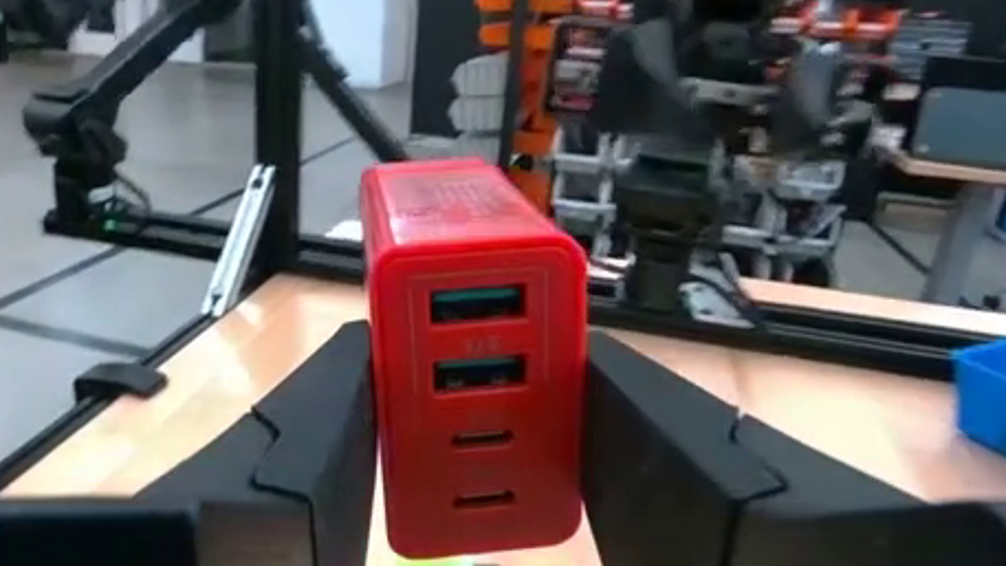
What depth does the camera see the red charger block at 472,351 at in m?
Answer:
About 0.088 m.
What size is the red charger block at 472,351 along its longest edge in m?
Answer:
About 0.060 m.
Measured side to side, is the red charger block at 472,351 larger than 0.04 m?
Answer:
No.
